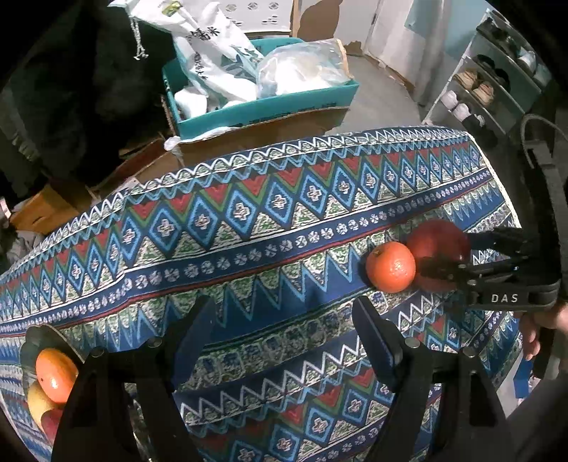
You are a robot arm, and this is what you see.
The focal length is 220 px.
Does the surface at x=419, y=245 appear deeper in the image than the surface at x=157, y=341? Yes.
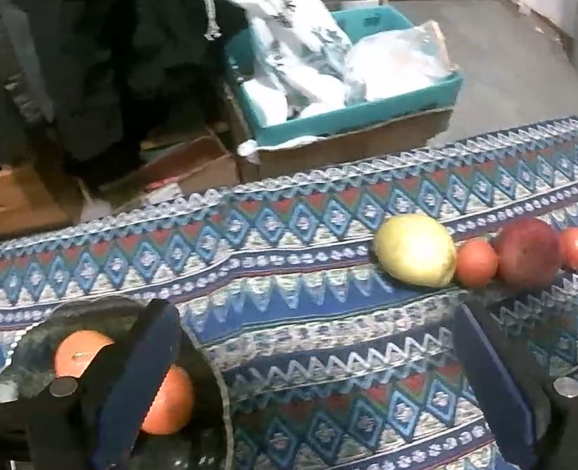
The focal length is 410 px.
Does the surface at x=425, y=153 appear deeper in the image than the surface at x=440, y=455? Yes.
